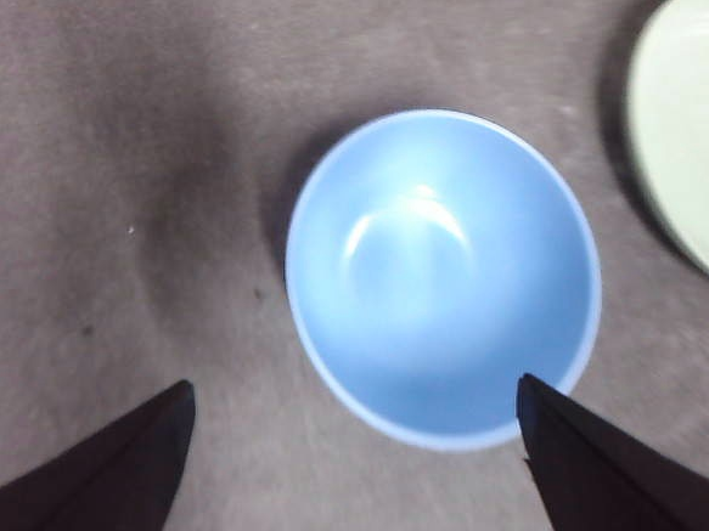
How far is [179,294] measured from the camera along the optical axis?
25.3cm

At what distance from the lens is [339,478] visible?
10.13 inches

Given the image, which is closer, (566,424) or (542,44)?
(566,424)

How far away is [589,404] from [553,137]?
148mm

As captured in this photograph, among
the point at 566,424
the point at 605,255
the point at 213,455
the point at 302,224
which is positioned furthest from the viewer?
the point at 605,255

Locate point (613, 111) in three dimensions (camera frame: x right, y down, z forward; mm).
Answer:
(153, -91, 325)

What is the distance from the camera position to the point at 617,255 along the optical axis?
311 mm

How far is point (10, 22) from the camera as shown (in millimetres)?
253

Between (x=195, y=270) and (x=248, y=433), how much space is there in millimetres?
78

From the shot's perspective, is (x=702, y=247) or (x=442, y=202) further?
(x=702, y=247)

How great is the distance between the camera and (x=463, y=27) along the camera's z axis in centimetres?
31.0

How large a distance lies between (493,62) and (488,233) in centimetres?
10.5

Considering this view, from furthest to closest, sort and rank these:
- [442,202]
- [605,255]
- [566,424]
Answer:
1. [605,255]
2. [442,202]
3. [566,424]

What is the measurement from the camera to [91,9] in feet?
0.86

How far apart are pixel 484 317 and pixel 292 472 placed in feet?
0.38

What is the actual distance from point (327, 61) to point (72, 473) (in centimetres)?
24.7

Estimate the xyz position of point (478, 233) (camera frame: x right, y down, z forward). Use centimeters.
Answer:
(6.3, -1.6, 27.8)

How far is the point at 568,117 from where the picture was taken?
317mm

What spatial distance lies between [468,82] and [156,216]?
0.593 ft

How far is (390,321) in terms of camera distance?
0.27 m

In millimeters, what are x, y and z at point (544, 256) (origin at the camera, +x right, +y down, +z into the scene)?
(91, -4, 264)

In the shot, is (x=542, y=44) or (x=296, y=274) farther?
(x=542, y=44)

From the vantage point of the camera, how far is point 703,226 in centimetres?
32.2
